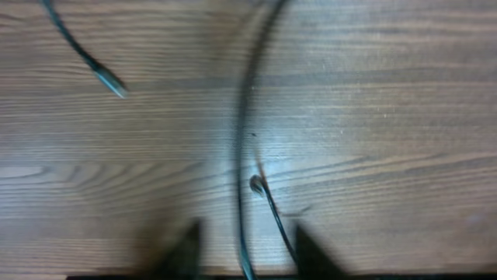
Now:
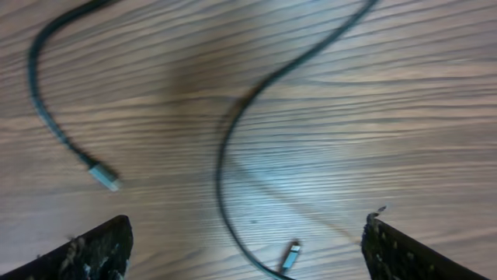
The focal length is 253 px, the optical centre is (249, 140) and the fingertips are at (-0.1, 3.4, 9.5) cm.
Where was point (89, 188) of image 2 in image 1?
[95, 90]
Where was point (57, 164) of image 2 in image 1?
[62, 60]
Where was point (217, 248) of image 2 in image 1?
[216, 161]
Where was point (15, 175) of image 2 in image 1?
[19, 70]
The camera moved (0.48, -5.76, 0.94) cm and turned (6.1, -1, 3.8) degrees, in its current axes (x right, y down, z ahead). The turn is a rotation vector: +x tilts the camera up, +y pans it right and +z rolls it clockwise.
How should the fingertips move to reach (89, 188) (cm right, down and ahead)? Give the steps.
In image 1: (95, 90)
Lens distortion: small
Corrected for the turn = (95, 90) rotated by (-6.1, 1, -3.8) degrees = (101, 128)
Parallax in y = 128 − 188 = -60 px
Pixels from centre = 128 − 140 = -12 px
Depth = (focal length × move down − pixels from centre × move ahead) / parallax = (253 × (-5.76) − (-12) × 0.94) / (-60) = (-1457.28 − (-11.28)) / (-60) = -1446 / (-60) = 24.1 cm
Right of the camera = (x − centre x) × depth / focal length = (89 − 249) × 24.1 / 253 = -15.2 cm
Down from the camera = (y − centre y) × depth / focal length = (188 − 140) × 24.1 / 253 = 4.6 cm
From the fingertips = (right, down, depth) − fingertips = (-15.2, 4.6, 24.1) − (-0.1, 3.4, 9.5) = (-15.1, 1.2, 14.6) cm
Would the fingertips close on that exact spot? no
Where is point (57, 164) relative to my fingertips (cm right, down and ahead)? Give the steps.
In image 1: (62, 60)
Lens distortion: small
Corrected for the turn = (62, 60) rotated by (-6.1, 1, -3.8) degrees = (69, 101)
Parallax in y = 101 − 164 = -63 px
Pixels from centre = 101 − 140 = -39 px
Depth = (focal length × move down − pixels from centre × move ahead) / parallax = (253 × (-5.76) − (-39) × 0.94) / (-63) = (-1457.28 − (-36.66)) / (-63) = -1420.62 / (-63) = 22.5 cm
Right of the camera = (x − centre x) × depth / focal length = (57 − 249) × 22.5 / 253 = -17.1 cm
Down from the camera = (y − centre y) × depth / focal length = (164 − 140) × 22.5 / 253 = 2.1 cm
From the fingertips = (right, down, depth) − fingertips = (-17.1, 2.1, 22.5) − (-0.1, 3.4, 9.5) = (-17.0, -1.3, 13.0) cm
Would the fingertips close on that exact spot? no
